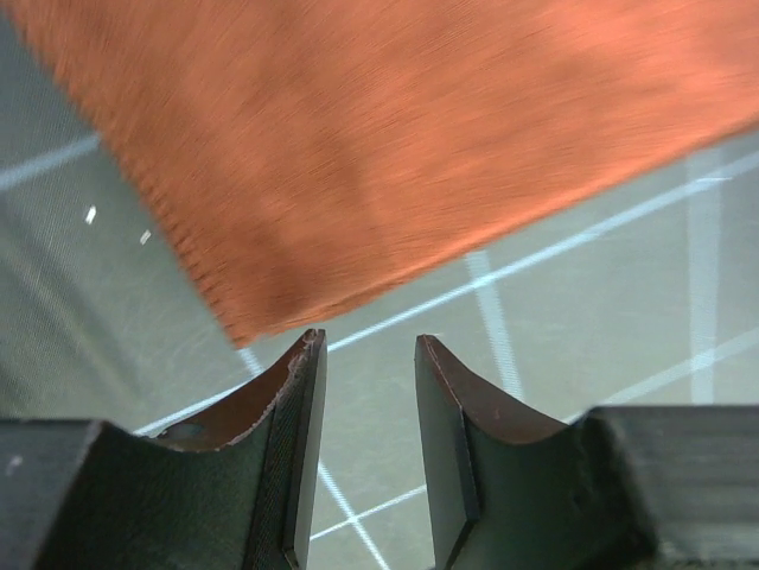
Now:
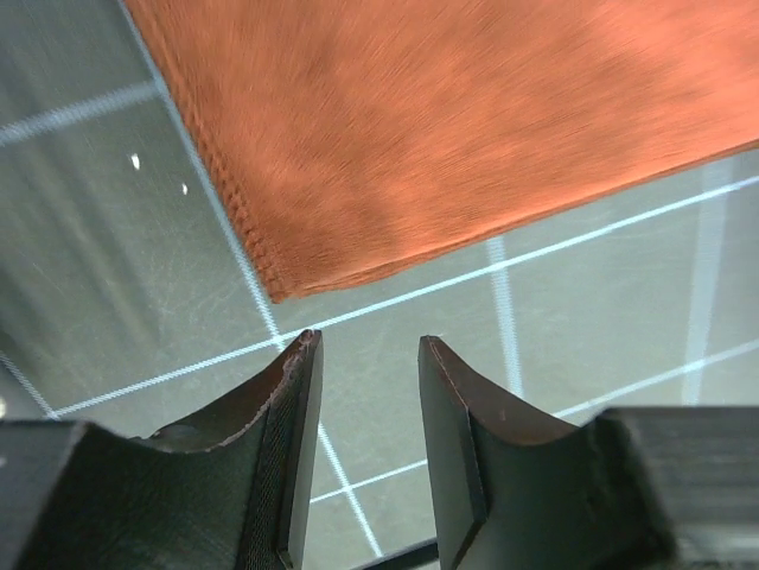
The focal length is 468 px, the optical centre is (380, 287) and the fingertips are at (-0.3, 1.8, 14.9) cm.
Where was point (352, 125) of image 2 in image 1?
[300, 157]
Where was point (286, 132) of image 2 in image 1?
[233, 170]
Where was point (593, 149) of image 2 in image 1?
[564, 154]
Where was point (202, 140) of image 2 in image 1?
[146, 185]
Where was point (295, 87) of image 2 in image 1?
[237, 123]
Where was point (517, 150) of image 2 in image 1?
[482, 164]
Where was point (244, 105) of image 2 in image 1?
[186, 145]
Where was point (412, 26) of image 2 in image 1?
[351, 51]
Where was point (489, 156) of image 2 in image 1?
[452, 173]
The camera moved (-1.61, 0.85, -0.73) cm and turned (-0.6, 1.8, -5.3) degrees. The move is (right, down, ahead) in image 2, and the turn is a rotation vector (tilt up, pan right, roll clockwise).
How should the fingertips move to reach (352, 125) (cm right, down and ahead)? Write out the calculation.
Same point in image 1: (300, 157)
Lens distortion: small
Corrected for the turn = (300, 157) rotated by (0.6, -1.8, 5.3) degrees = (297, 143)
Disparity in x = 297 - 352 = -55 px
Pixels from centre = 297 - 380 = -83 px
Depth = (focal length × move right - pixels from centre × move ahead) / disparity = (468 × (-1.61) - (-83) × (-0.73)) / (-55) = (-753.48 - 60.59) / (-55) = -814.07 / (-55) = 14.8 cm
Right of the camera = (x - centre x) × depth / focal length = (352 - 380) × 14.8 / 468 = -0.9 cm
Down from the camera = (y - centre y) × depth / focal length = (125 - 287) × 14.8 / 468 = -5.1 cm
Offset = (right, down, depth) - fingertips = (-0.9, -5.1, 14.8) - (-0.3, 1.8, 14.9) = (-0.6, -6.9, -0.1) cm
Between the fingers? no
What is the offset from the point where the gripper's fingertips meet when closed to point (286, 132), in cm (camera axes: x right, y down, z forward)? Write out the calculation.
Same point in image 1: (233, 170)
Lens distortion: small
Corrected for the turn = (233, 170) rotated by (0.6, -1.8, 5.3) degrees = (228, 150)
Disparity in x = 228 - 286 = -58 px
Pixels from centre = 228 - 380 = -152 px
Depth = (focal length × move right - pixels from centre × move ahead) / disparity = (468 × (-1.61) - (-152) × (-0.73)) / (-58) = (-753.48 - 110.96) / (-58) = -864.44 / (-58) = 14.9 cm
Right of the camera = (x - centre x) × depth / focal length = (286 - 380) × 14.9 / 468 = -3.0 cm
Down from the camera = (y - centre y) × depth / focal length = (132 - 287) × 14.9 / 468 = -4.9 cm
Offset = (right, down, depth) - fingertips = (-3.0, -4.9, 14.9) - (-0.3, 1.8, 14.9) = (-2.7, -6.7, 0.0) cm
Between the fingers? no
